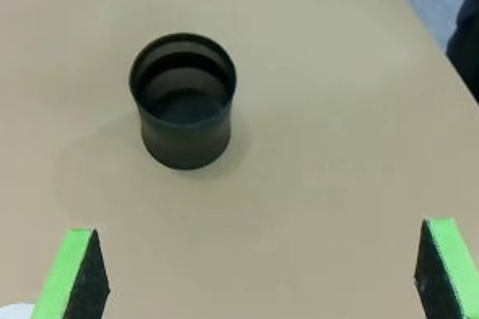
Edge to edge, the pen holder at (183, 74) spans 8 cm.
